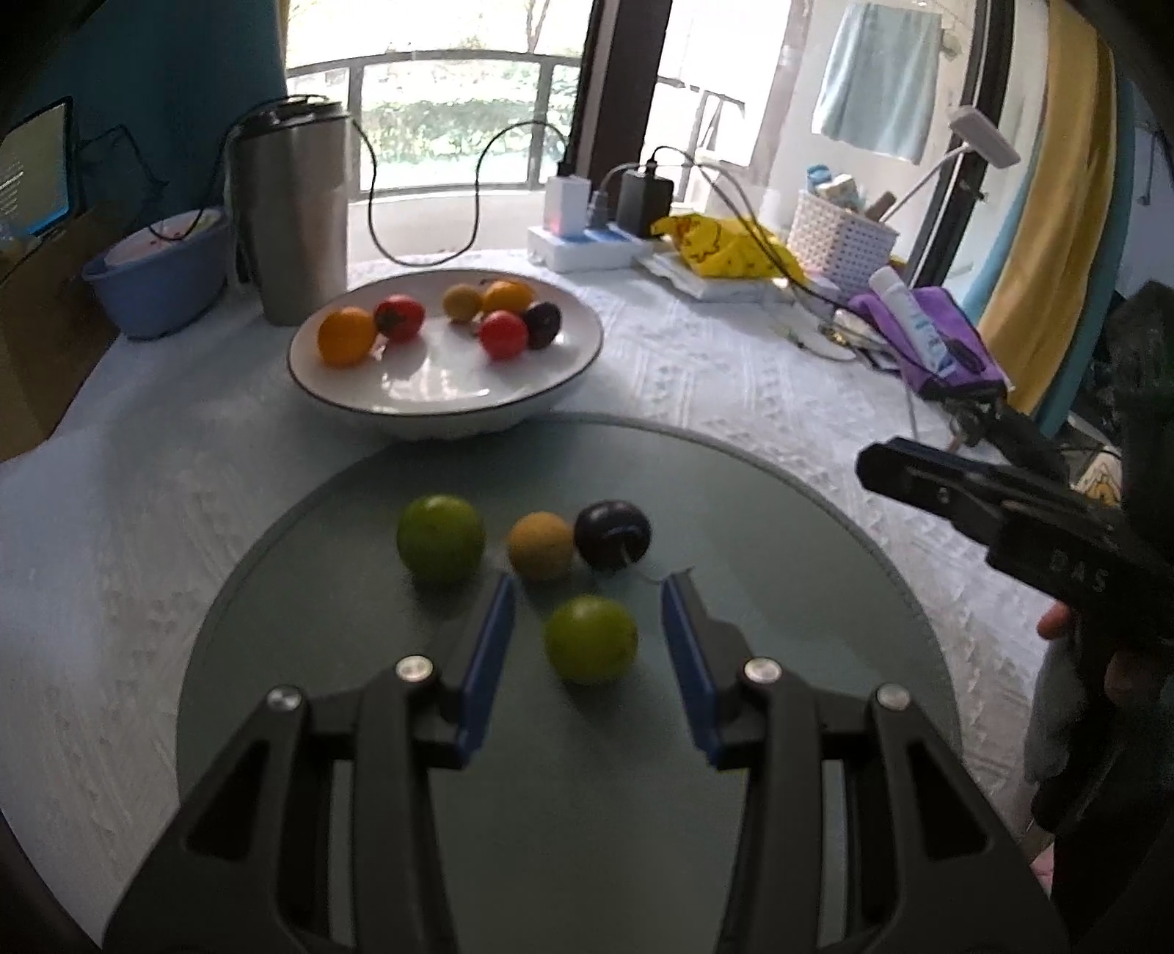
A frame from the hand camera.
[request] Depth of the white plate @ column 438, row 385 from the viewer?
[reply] 23 centimeters
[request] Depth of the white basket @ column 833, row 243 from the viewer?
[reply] 38 centimeters
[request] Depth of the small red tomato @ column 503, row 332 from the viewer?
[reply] 24 centimeters
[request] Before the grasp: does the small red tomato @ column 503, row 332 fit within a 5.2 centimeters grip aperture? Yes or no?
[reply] yes
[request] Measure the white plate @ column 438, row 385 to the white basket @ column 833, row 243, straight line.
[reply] 42 centimeters
